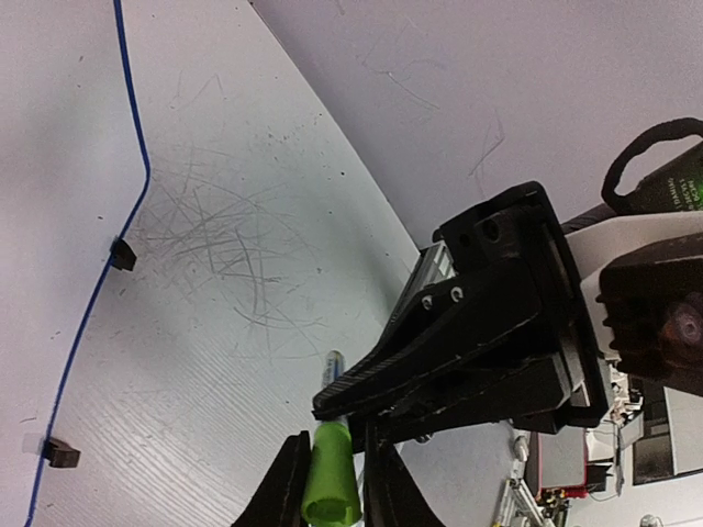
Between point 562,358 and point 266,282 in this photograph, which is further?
point 266,282

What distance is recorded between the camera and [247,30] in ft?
1.585

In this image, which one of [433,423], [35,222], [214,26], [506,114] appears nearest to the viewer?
[433,423]

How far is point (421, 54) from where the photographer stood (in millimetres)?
495

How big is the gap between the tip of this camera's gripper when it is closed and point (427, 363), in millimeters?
35

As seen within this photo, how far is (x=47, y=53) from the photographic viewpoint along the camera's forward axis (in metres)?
0.115

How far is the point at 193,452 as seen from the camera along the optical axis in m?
0.272

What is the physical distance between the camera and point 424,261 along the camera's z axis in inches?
25.14

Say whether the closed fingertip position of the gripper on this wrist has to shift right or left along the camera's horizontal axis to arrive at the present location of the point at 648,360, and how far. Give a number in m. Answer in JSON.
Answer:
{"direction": "right", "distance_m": 0.080}

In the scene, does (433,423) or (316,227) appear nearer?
(433,423)

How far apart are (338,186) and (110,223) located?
351 millimetres

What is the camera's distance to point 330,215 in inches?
19.64

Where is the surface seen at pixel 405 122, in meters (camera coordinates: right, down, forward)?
(0.101, -0.212, 0.561)

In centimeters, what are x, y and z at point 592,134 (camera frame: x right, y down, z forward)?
(37.0, -18.0, 44.7)

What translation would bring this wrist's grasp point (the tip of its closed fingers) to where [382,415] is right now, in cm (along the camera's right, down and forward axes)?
(1.3, -0.1, 1.9)

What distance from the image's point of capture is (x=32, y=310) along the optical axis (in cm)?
15.6

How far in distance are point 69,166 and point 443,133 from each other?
510mm

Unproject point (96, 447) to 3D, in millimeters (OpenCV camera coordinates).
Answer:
(-185, 143, 214)

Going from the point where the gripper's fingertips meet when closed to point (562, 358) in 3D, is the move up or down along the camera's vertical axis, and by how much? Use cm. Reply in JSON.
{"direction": "up", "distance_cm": 1.8}

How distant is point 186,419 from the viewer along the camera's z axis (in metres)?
0.278

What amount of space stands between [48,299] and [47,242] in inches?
1.39

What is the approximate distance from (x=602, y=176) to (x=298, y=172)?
45.8 cm

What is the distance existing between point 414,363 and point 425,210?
0.545 meters

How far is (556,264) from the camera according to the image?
0.381 ft

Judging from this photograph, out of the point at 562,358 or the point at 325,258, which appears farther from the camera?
the point at 325,258

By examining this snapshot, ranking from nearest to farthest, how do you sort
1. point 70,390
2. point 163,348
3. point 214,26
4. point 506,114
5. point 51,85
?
point 51,85
point 70,390
point 163,348
point 214,26
point 506,114

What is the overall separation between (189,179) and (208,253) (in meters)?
0.079
